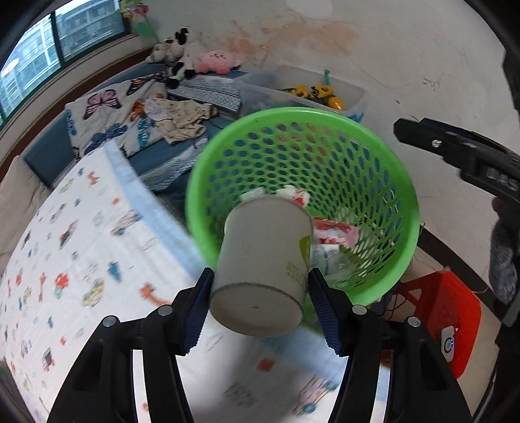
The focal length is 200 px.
1. Suppose we store range-from-camera for the white paper cup located at (x=259, y=290) and the pink wrapper located at (x=327, y=231). Which gets the maximum of the two ranges, the pink wrapper located at (x=327, y=231) or the white paper cup located at (x=259, y=290)?
1) the white paper cup
2) the pink wrapper
2
2. Consider two claims. First: the pink wrapper located at (x=327, y=231) is farther from the lens than the white paper cup located at (x=259, y=290). Second: the white paper cup located at (x=259, y=290) is farther from the lens than the pink wrapper located at (x=327, y=231). Which one is correct, the first claim or the second claim?
1) the second claim
2) the first claim
2
3. If you stood beside the camera facing the same way as the lens, which side is the green basket located at (x=356, y=182) on, right or left?
1) right
2) left
1
